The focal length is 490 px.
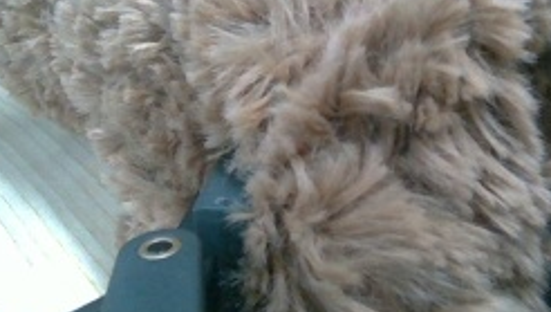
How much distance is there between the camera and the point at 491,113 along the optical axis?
7.0 centimetres

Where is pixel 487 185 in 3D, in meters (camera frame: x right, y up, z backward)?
(0.031, -0.004, -0.068)

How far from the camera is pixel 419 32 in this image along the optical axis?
0.236ft

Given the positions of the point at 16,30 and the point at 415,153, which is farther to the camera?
the point at 16,30

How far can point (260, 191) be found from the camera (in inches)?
3.00

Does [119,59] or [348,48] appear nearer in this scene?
[348,48]

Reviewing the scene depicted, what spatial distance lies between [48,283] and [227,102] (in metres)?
0.13

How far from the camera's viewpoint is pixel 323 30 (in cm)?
7.7

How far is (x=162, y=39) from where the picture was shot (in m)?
0.10

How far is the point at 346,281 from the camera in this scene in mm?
68

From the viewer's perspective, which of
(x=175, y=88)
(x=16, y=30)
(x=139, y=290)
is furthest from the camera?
(x=16, y=30)

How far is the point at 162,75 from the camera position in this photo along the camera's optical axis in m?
0.10

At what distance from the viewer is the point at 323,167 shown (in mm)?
74

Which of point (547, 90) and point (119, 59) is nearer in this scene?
point (547, 90)

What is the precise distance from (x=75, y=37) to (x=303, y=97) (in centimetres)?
8.0

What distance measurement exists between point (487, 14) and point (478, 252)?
0.04 m

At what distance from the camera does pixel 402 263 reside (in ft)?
0.22

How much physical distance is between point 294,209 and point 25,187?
0.599 ft

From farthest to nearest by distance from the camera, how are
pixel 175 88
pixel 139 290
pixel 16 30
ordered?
1. pixel 16 30
2. pixel 175 88
3. pixel 139 290

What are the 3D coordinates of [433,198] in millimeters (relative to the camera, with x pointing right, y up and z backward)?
(23, -6, -69)

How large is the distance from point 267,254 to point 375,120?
26mm

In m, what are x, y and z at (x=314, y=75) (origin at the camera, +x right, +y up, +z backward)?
(0.006, 0.013, -0.075)
